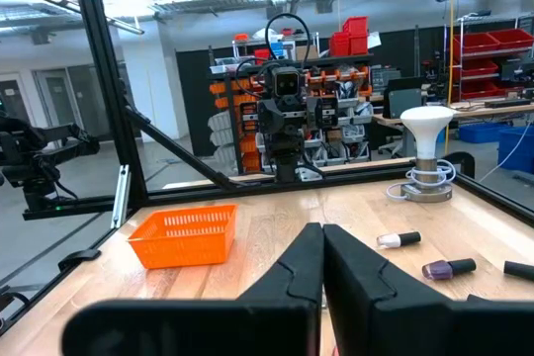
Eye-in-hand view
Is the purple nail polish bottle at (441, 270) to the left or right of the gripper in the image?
right
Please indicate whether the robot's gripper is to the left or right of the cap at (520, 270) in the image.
left
